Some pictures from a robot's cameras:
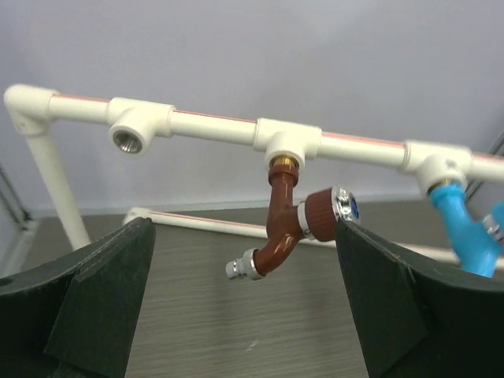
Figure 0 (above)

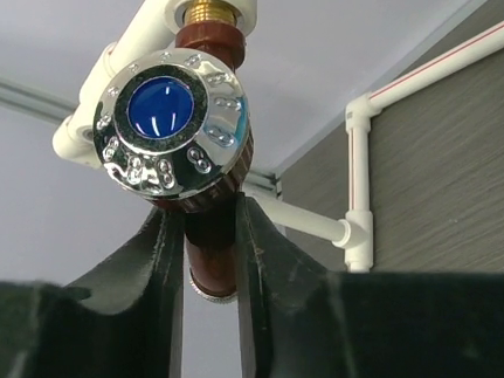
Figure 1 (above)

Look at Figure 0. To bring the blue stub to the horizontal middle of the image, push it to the left.
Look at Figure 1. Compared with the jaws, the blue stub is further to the left in the image.
